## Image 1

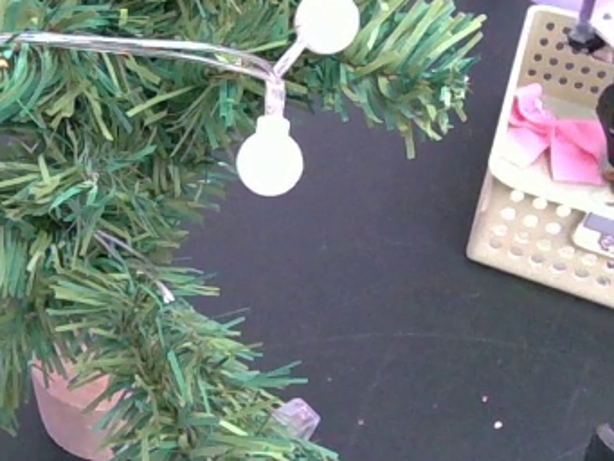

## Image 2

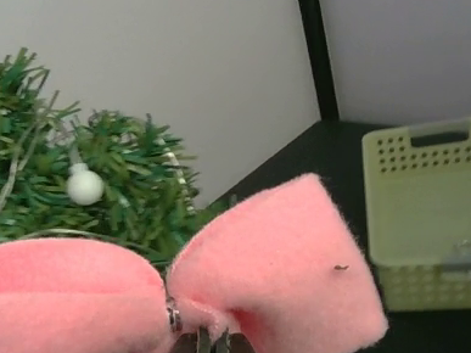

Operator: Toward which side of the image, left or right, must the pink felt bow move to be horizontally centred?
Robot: right
